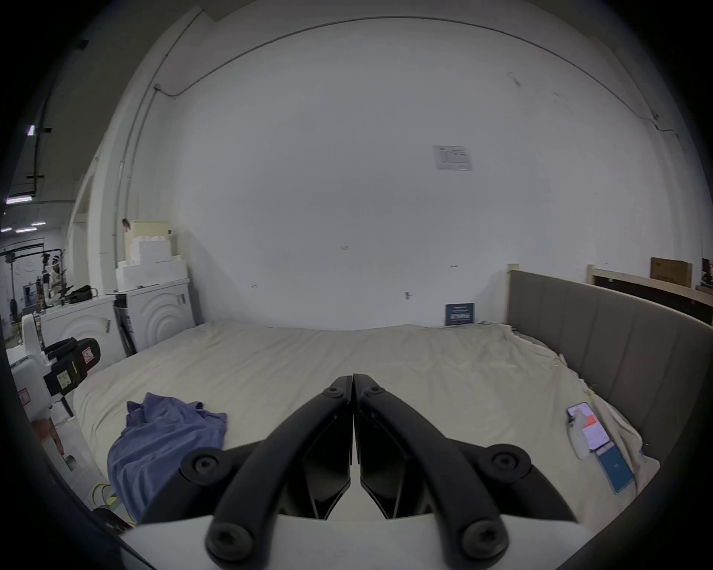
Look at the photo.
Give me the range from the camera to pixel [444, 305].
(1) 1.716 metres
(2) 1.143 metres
2
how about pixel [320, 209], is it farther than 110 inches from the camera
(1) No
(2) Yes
1
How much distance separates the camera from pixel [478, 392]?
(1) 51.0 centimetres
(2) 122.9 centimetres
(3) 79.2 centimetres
1
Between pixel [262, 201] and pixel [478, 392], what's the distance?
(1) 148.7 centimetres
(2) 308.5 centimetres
1
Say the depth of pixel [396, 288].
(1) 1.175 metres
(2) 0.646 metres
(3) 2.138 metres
1
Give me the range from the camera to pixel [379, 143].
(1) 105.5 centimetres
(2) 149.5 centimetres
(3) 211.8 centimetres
1
